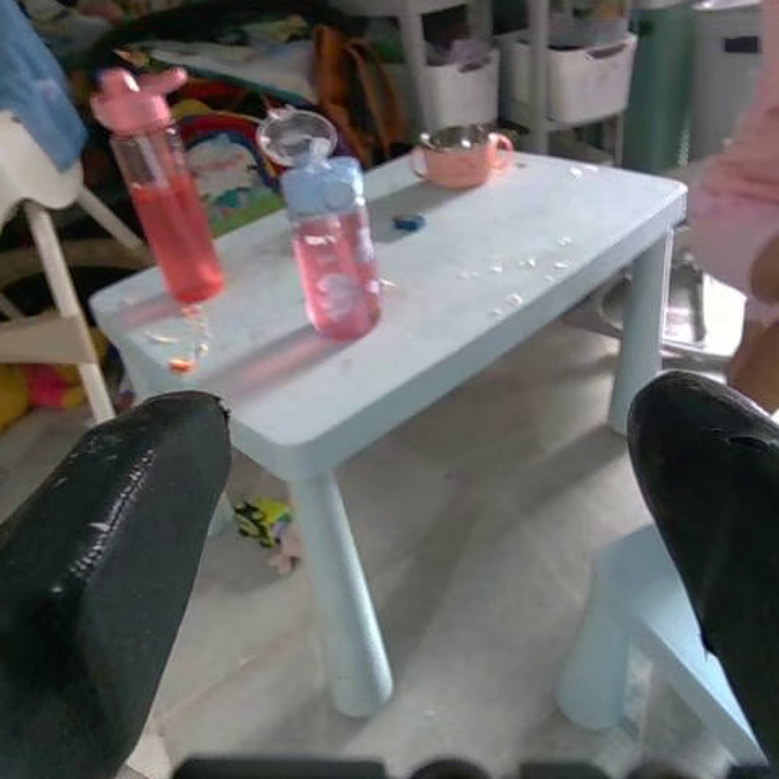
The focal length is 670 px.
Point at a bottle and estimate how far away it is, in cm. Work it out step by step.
Position in the image: (127, 106)
Endpoints: (137, 82), (177, 299)
Span in the image = √((177 - 137)² + (299 - 82)²) = 221 px
Actual span ≈ 25.2 cm
Distance from the camera = focal length · actual span / span in the image = 670 · 25.2 / 221 = 76.4 cm
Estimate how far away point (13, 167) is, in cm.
103.0
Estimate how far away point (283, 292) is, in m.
0.828
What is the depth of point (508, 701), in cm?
83.9
